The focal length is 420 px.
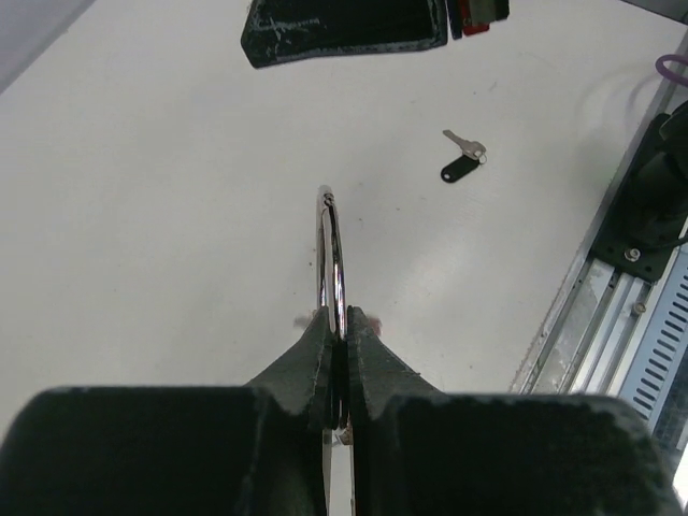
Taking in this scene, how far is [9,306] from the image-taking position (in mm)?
447

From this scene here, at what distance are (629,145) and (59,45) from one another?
723 millimetres

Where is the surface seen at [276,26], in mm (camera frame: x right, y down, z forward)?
(-25, -85, 151)

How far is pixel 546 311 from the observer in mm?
420

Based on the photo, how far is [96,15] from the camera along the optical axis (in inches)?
22.35

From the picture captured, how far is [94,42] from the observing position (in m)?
0.554

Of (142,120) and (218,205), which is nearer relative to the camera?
(218,205)

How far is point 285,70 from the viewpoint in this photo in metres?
0.524

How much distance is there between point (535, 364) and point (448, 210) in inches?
7.06

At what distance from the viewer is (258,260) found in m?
0.450

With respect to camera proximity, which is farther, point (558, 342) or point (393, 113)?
point (393, 113)

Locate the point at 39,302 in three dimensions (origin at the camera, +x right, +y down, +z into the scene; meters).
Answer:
(-0.327, 0.043, 0.447)

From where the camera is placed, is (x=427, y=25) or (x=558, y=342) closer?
(x=427, y=25)

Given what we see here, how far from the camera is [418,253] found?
444 mm

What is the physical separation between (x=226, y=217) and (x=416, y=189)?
8.37 inches

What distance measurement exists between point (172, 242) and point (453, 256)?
0.995ft

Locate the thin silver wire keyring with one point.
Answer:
[331,253]

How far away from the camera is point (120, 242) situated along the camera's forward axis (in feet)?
1.522
